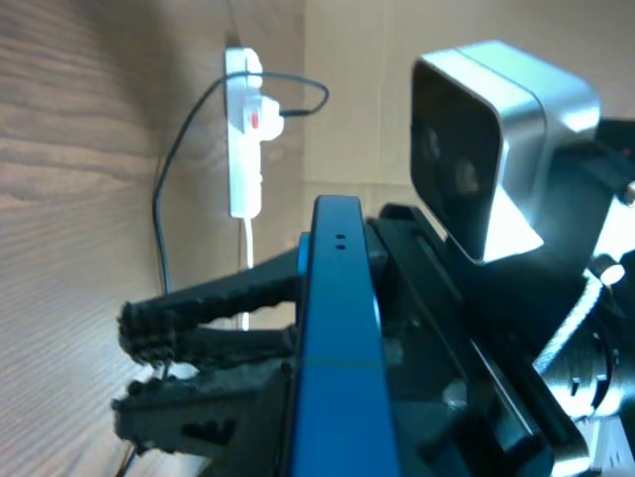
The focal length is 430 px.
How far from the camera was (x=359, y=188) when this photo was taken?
953 mm

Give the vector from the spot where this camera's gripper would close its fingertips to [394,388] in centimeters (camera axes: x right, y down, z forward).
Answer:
(1.8, 0.3, 1.1)

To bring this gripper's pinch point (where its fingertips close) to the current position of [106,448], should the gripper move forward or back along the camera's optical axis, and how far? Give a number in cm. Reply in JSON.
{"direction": "back", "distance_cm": 3.2}

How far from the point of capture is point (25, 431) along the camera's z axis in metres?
0.258

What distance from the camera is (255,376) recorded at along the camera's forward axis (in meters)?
0.103

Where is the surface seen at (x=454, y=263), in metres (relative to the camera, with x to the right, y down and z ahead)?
(0.047, 0.008, 0.145)

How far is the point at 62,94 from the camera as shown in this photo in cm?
27.0

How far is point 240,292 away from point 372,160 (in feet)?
2.758

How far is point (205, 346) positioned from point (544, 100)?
107 mm

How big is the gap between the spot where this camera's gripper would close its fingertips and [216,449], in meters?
0.038

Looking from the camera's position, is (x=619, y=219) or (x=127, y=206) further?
(x=127, y=206)

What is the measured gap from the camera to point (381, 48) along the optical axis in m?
0.876

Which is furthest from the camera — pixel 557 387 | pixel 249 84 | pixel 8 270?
pixel 249 84

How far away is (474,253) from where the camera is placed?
0.105m

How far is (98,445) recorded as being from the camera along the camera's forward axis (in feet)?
0.203

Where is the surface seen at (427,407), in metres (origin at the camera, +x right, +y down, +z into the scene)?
(0.026, 0.040, 0.100)

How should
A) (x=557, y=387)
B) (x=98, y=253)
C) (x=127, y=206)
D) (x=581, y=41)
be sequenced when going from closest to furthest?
(x=557, y=387) < (x=98, y=253) < (x=127, y=206) < (x=581, y=41)

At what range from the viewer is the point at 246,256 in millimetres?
614

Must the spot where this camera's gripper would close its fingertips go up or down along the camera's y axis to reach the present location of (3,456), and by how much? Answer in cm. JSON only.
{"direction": "down", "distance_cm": 8.9}

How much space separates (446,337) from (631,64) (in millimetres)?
918

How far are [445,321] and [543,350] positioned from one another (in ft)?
0.094

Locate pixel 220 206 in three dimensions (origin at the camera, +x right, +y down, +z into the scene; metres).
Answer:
(-0.118, -0.039, 0.525)

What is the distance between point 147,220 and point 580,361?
0.334 metres

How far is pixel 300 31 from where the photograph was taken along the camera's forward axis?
2.885 feet

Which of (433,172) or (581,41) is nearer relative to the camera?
(433,172)

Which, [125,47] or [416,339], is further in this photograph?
[125,47]

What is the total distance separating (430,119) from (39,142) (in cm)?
24.2
